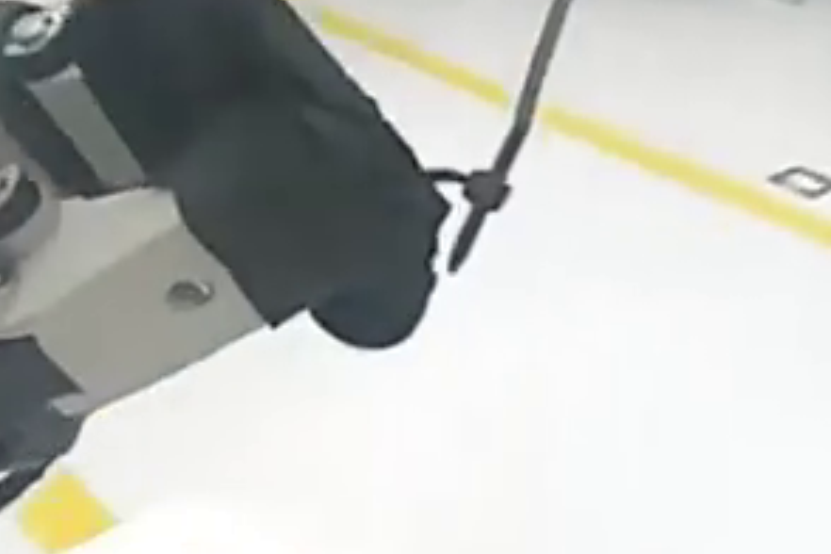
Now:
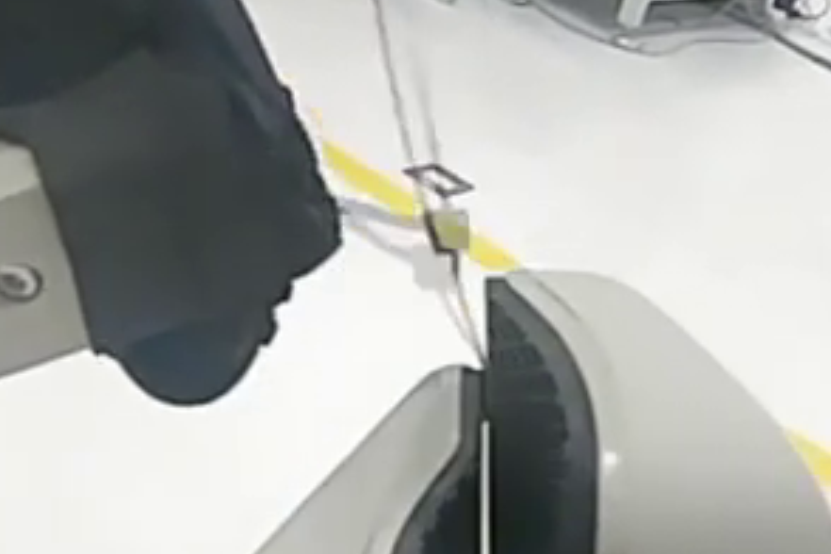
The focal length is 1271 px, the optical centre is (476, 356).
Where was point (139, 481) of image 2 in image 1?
[544, 509]
